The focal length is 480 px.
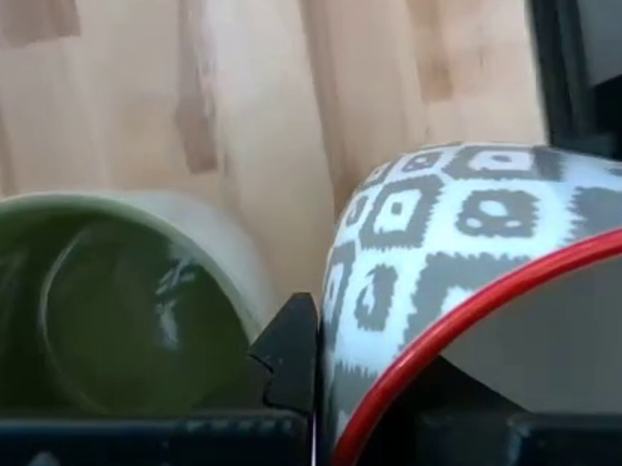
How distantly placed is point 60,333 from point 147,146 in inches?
3.28

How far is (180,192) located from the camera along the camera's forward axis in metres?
0.19

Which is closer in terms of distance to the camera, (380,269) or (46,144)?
(380,269)

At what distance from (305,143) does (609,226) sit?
144mm

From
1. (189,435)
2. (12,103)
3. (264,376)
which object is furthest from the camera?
(12,103)

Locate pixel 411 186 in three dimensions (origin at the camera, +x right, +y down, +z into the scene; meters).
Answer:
(0.019, -0.009, 0.091)

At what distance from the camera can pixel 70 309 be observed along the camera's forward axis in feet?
0.62

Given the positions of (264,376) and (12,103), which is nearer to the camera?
(264,376)

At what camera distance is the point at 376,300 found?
0.07 m

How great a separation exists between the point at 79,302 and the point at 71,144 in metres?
0.06

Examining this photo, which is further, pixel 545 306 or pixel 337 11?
pixel 337 11

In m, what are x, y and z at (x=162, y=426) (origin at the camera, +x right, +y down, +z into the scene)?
(-0.011, 0.014, 0.034)

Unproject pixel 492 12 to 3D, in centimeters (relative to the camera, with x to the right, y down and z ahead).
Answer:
(7.5, -9.2, 20.2)

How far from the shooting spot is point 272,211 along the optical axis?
0.20 metres

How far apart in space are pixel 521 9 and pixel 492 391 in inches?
7.48

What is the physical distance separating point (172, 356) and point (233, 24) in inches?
5.41

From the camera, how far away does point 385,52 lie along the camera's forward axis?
19.9 centimetres

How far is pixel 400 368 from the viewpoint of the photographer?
62 mm

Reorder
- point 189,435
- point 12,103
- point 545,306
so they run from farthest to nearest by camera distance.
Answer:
point 12,103
point 545,306
point 189,435

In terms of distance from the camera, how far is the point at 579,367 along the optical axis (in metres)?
0.12

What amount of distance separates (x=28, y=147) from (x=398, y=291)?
6.97 inches

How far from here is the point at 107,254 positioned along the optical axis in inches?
7.45

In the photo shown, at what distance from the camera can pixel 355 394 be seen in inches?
2.60
